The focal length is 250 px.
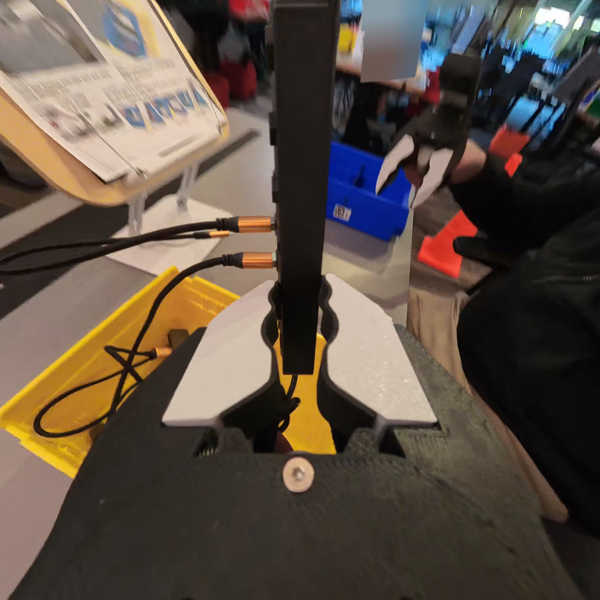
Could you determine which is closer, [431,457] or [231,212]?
[431,457]

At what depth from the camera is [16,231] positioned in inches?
17.48

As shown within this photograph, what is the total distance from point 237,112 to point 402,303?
97.5 cm

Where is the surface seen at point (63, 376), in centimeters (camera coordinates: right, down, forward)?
(-22.9, 7.4, 24.3)

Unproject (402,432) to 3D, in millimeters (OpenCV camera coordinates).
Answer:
(25, 32, 60)

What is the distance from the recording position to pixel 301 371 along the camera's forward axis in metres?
0.147

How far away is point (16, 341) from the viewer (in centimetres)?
33.6

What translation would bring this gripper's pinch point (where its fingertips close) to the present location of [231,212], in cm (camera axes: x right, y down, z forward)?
(-16.1, -19.4, 44.6)

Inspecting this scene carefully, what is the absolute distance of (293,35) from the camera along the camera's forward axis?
0.075 metres

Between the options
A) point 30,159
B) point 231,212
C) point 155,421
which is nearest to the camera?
point 155,421

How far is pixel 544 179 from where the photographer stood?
194.3 cm

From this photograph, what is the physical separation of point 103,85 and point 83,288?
0.925 ft

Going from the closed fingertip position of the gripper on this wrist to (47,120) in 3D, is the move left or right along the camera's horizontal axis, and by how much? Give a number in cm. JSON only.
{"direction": "left", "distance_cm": 26.5}

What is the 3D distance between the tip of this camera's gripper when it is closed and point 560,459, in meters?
0.449

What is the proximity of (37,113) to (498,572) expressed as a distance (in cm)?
43.8

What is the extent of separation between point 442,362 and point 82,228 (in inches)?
28.09

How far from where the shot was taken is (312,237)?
0.358 feet

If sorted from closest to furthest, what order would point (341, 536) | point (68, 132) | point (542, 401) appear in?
point (341, 536), point (68, 132), point (542, 401)

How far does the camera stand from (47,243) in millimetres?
440

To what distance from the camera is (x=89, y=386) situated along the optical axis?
10.49 inches

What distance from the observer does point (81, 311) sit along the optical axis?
378 millimetres

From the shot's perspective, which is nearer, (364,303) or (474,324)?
(364,303)

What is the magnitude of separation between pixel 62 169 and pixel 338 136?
10.633 feet

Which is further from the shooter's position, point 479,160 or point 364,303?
point 479,160

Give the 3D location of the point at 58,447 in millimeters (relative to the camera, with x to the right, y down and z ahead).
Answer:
(-208, 127, 216)

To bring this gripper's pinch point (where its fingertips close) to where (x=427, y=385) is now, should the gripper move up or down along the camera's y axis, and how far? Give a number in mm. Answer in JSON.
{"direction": "down", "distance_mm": 34}

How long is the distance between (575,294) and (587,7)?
24.454 ft
